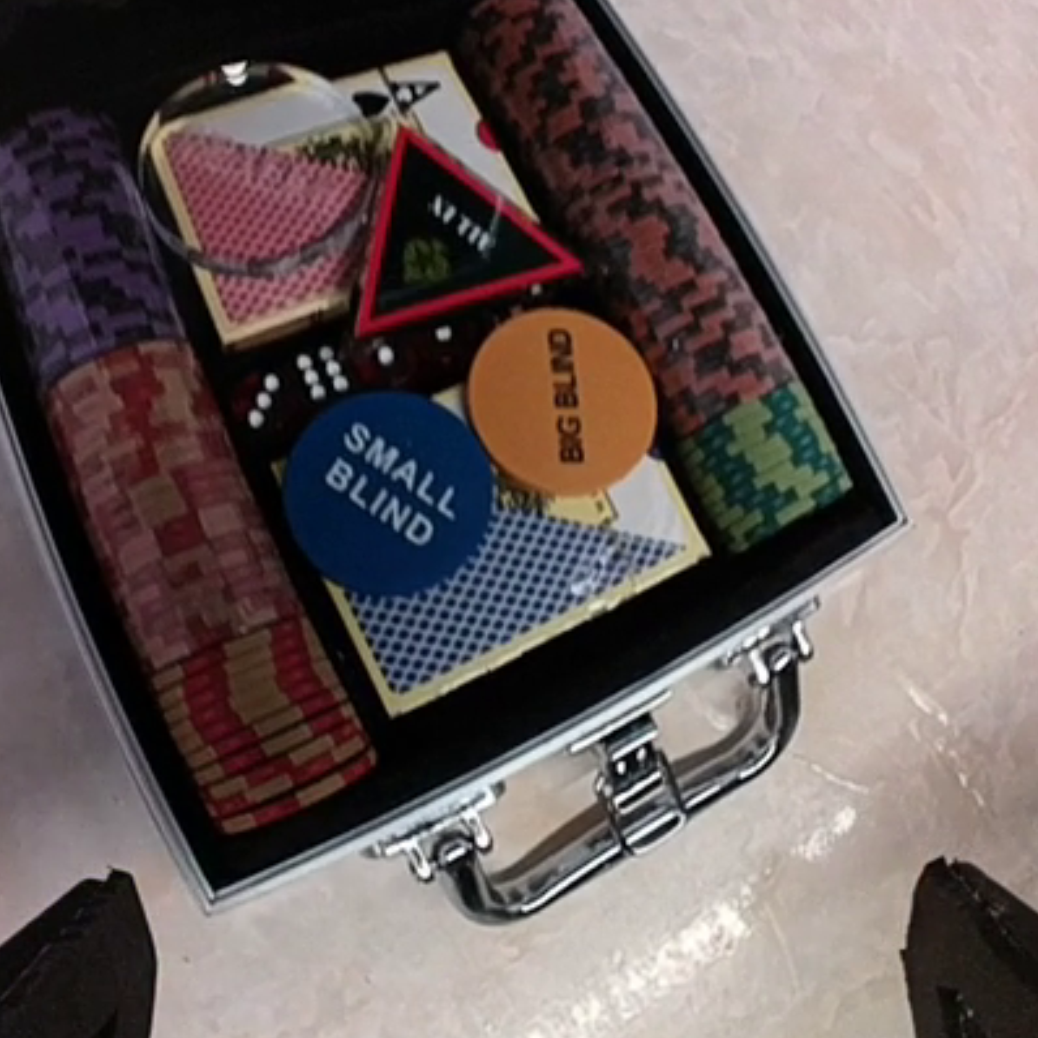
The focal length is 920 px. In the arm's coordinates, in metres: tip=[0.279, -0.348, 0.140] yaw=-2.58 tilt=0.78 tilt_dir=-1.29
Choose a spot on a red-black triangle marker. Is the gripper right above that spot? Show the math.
Red-black triangle marker: at (455, 243)
Where the gripper would land: (401, 842)
Error right in the image ≈ 0.011 m
Error up in the image ≈ 0.141 m
Image right, in the arm's axes = (cos(yaw), sin(yaw)) = (cos(-2.58), sin(-2.58)) = (-0.846, -0.533)
Image up, in the arm's axes = (-sin(yaw), cos(yaw)) = (0.533, -0.846)
Move = error right × image right + error up × image up = 0.011 × (-0.846, -0.533) + 0.141 × (0.533, -0.846) = (0.066, -0.125) m
Goal = tip + move = (0.279, -0.348) + (0.066, -0.125) = (0.345, -0.473) m
Distance to move = √(0.066² + (-0.125)²) = 0.141 m
Lined up (within 0.02 m)? 0.141 ≥ 0.02, so no
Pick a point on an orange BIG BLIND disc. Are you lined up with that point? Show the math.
Orange BIG BLIND disc: at (559, 397)
Where the gripper would land: (401, 842)
Error right in the image ≈ 0.039 m
Error up in the image ≈ 0.105 m
Image right, in the arm's axes = (cos(yaw), sin(yaw)) = (cos(-2.58), sin(-2.58)) = (-0.846, -0.533)
Image up, in the arm's axes = (-sin(yaw), cos(yaw)) = (0.533, -0.846)
Move = error right × image right + error up × image up = 0.039 × (-0.846, -0.533) + 0.105 × (0.533, -0.846) = (0.023, -0.110) m
Goal = tip + move = (0.279, -0.348) + (0.023, -0.110) = (0.302, -0.458) m
Distance to move = √(0.023² + (-0.110)²) = 0.112 m
Lined up (within 0.02 m)? 0.112 ≥ 0.02, so no
